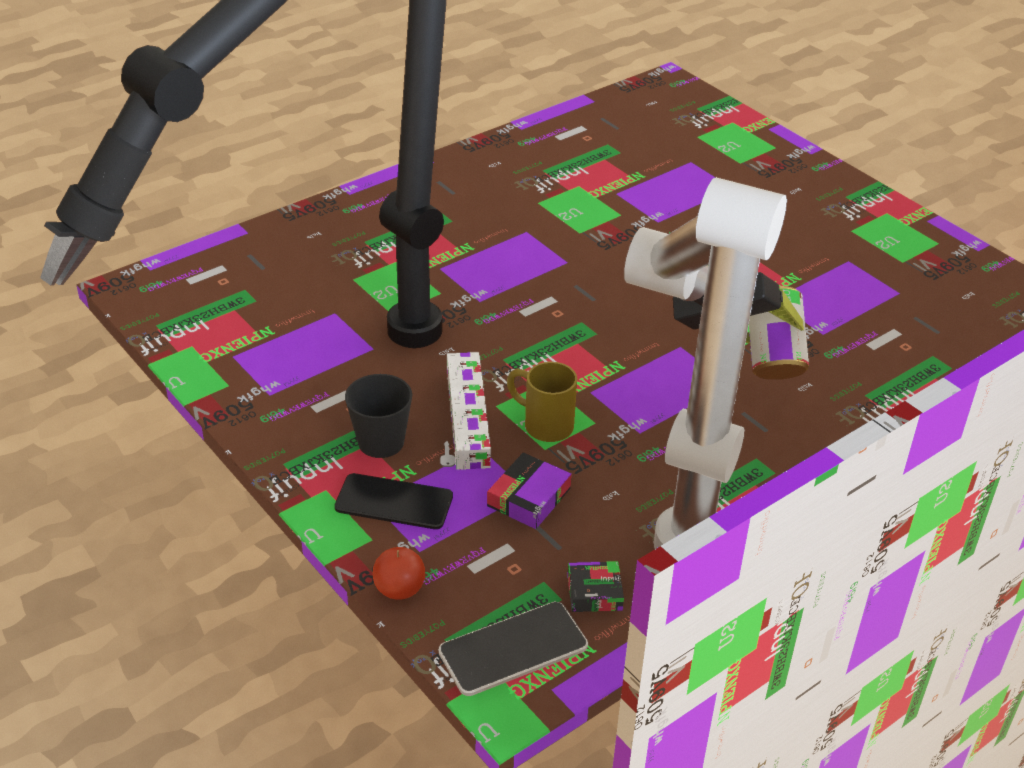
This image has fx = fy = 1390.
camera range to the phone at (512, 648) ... 1.60 metres
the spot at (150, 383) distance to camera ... 3.17 metres
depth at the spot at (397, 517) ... 1.75 metres
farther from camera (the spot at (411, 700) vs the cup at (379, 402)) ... the spot at (411, 700)
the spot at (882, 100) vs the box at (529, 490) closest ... the box at (529, 490)
